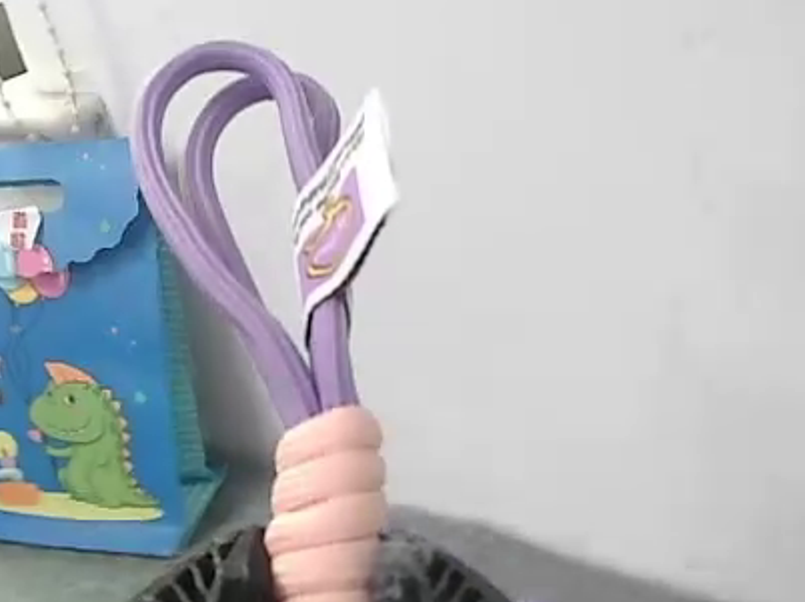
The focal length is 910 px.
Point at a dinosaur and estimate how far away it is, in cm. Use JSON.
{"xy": [89, 443], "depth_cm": 58.4}
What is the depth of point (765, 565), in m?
0.477
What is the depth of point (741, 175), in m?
0.393
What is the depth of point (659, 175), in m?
0.408
